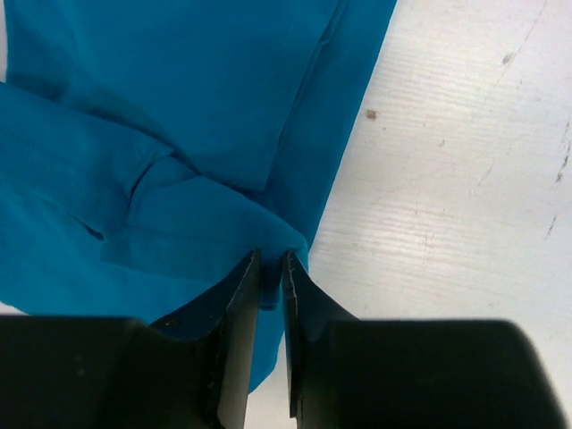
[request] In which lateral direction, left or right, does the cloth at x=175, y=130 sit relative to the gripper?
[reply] That's left.
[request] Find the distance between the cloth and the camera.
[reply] About 206 mm.
